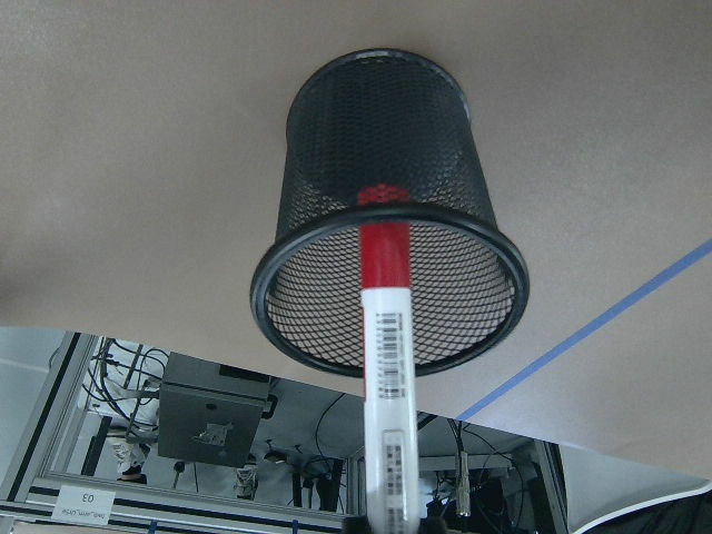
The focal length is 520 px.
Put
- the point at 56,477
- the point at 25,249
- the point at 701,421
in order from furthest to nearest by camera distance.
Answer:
the point at 56,477 → the point at 701,421 → the point at 25,249

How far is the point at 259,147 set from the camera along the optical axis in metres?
0.25

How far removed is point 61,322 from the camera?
0.35 meters

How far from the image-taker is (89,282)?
0.32 meters

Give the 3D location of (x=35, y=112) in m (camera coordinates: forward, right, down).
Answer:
(0.233, -0.145, -0.071)

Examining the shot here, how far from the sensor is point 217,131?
0.789ft

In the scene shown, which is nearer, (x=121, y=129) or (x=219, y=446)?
(x=121, y=129)

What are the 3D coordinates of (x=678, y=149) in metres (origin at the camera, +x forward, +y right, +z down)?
(0.247, 0.155, -0.057)

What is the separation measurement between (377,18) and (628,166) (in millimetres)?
145

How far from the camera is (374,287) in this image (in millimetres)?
146

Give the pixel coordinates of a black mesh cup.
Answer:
(333, 145)

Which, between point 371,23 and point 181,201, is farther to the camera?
point 181,201

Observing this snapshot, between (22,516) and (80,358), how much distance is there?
0.871 ft

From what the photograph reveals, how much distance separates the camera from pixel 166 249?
0.30 m

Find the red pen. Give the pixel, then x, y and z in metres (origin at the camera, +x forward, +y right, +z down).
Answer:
(385, 334), at (0.143, 0.008, 0.018)

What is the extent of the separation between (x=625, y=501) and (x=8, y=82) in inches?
44.17

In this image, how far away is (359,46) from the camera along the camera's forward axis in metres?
0.21

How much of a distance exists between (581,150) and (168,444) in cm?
174.8

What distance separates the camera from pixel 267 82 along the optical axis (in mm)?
222
